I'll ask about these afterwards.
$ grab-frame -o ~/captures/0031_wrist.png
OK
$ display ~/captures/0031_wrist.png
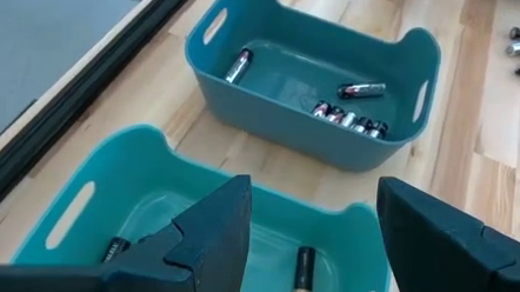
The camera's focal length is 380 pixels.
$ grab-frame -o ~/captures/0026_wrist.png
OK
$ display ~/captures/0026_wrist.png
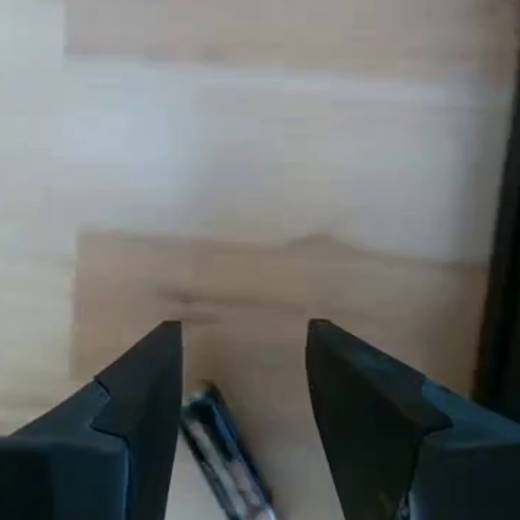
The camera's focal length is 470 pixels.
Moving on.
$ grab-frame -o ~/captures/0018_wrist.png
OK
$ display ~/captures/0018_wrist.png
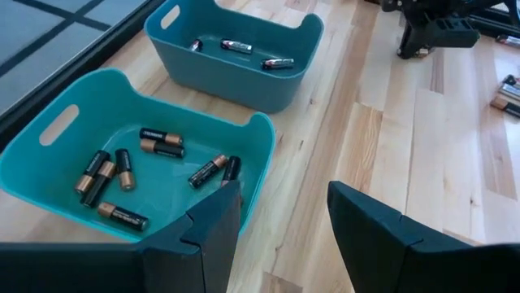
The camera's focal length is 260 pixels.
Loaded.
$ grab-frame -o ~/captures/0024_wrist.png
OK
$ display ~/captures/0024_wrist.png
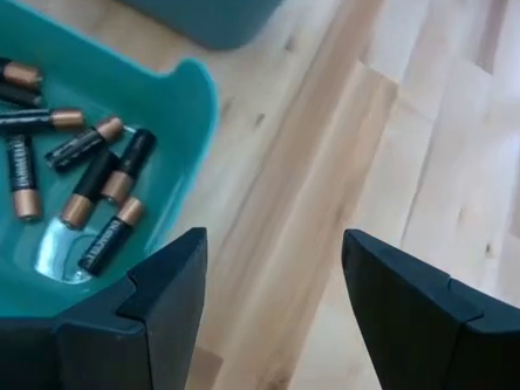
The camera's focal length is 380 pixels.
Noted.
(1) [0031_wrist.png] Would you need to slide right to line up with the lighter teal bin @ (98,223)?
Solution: nope
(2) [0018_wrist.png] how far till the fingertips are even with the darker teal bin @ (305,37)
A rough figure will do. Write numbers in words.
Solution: thirty-one centimetres
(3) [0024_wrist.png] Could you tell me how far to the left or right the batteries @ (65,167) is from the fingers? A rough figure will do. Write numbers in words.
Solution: left eleven centimetres
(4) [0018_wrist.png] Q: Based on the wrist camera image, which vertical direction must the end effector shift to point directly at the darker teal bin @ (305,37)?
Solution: up
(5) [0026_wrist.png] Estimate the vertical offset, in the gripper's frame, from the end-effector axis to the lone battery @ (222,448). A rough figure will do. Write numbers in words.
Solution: down three centimetres
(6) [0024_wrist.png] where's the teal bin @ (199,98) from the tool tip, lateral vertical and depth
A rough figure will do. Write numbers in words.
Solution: left three centimetres / up three centimetres / forward ten centimetres
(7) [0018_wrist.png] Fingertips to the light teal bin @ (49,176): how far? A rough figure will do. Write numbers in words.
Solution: twenty-five centimetres
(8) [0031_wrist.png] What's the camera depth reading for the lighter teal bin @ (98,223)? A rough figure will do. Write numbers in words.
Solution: twenty-seven centimetres
